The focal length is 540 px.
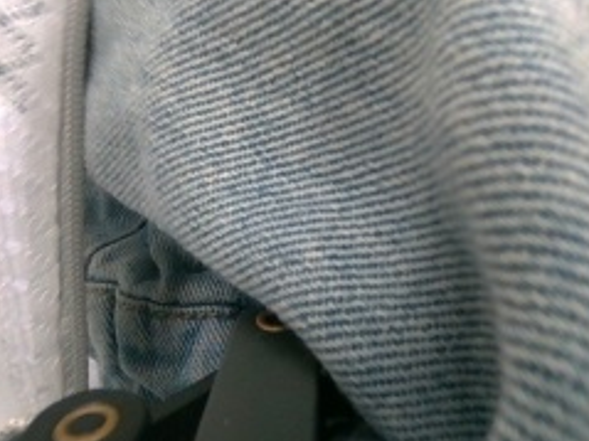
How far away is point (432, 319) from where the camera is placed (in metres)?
0.07

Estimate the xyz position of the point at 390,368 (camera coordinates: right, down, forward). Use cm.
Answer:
(1.2, 1.9, 6.8)

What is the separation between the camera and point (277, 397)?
0.225 feet

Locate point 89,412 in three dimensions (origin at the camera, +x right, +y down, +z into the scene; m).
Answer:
(-0.025, 0.024, 0.070)

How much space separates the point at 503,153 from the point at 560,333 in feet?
0.07

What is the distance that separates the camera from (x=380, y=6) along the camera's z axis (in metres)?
0.07

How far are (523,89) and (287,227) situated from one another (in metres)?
0.04

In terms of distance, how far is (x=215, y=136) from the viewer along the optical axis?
79mm

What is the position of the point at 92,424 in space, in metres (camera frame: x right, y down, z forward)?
(-0.025, 0.025, 0.070)

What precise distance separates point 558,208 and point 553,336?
1.3cm

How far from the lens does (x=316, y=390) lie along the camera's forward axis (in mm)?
70

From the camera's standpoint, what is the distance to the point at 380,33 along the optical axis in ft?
0.22

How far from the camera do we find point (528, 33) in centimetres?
5.6

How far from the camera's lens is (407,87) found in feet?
0.21

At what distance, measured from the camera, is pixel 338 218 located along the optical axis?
0.238ft
